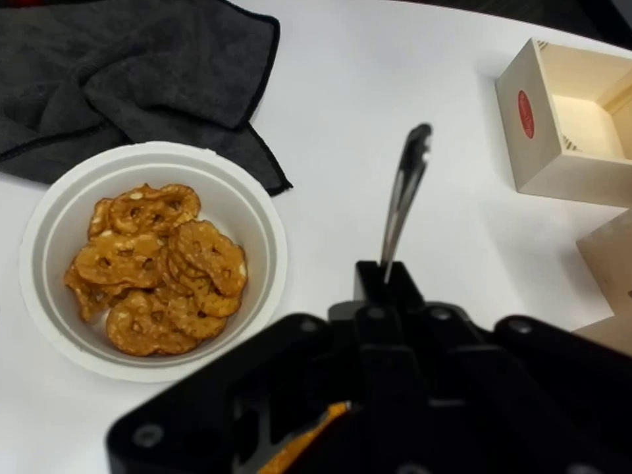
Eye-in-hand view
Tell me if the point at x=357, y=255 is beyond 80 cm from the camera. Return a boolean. false
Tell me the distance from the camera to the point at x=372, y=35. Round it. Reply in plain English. The camera is 49 cm from the point at x=372, y=35.
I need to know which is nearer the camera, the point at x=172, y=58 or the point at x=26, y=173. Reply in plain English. It's the point at x=26, y=173.
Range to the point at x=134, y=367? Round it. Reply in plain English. Maybe 25 cm.
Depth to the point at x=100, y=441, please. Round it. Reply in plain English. About 29 cm.
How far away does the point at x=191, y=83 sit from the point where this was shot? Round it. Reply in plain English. Approximately 38 cm.
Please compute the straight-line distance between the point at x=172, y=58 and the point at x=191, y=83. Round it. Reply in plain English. Around 3 cm.
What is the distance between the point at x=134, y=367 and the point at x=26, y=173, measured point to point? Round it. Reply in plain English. They're about 17 cm apart.
